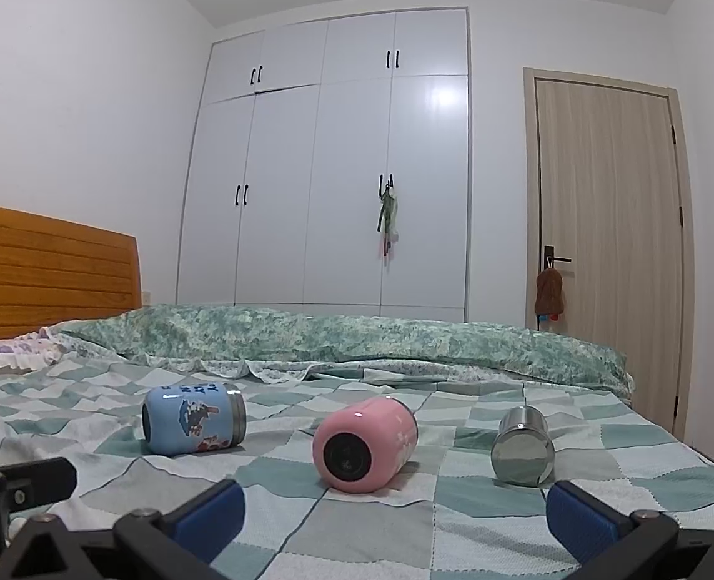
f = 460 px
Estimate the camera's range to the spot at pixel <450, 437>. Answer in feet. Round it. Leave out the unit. 2
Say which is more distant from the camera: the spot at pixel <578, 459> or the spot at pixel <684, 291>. spot at pixel <684, 291>
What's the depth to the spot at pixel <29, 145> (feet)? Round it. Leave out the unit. 5
